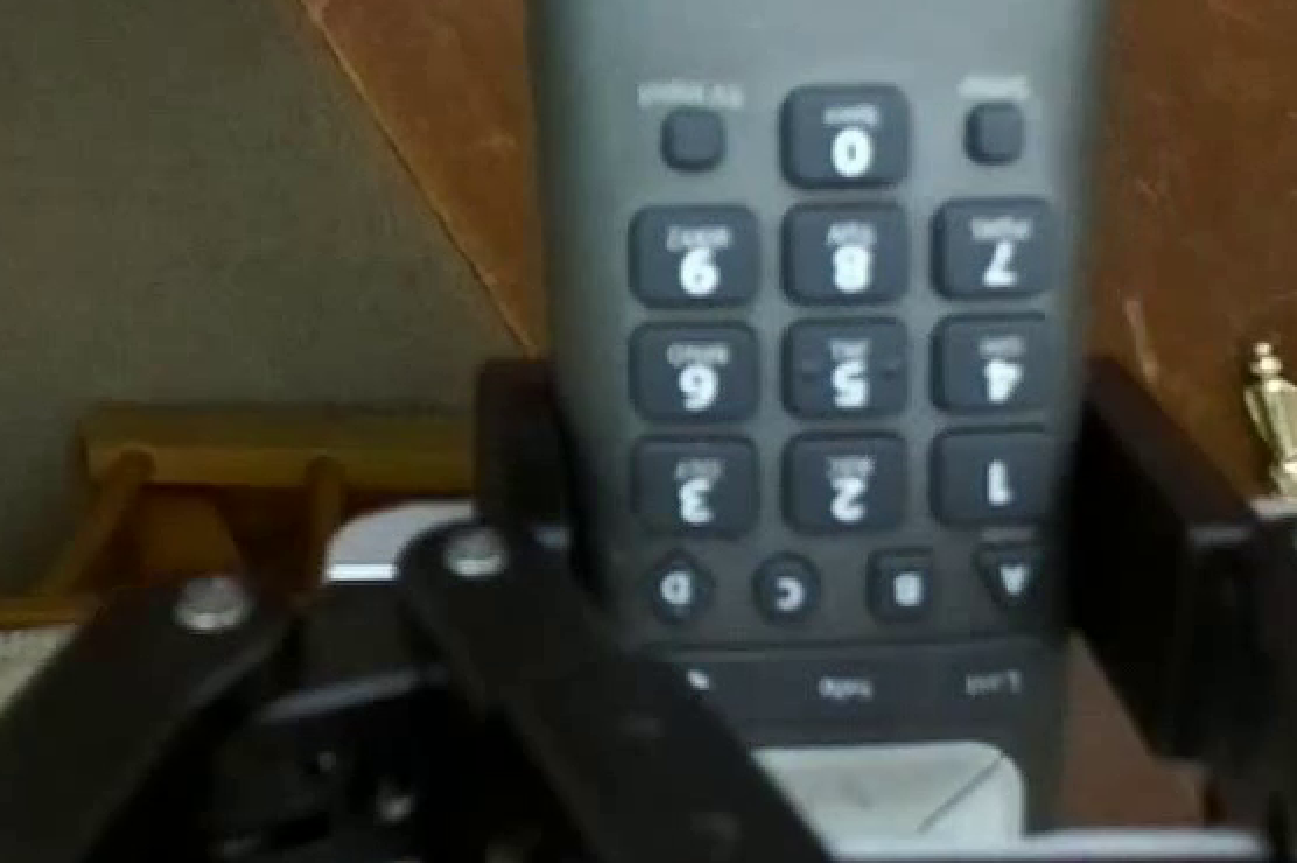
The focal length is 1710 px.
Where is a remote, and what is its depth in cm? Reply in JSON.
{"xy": [812, 15], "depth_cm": 14.3}
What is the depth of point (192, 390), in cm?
104.2
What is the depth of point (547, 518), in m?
0.133
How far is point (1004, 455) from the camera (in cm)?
15.0
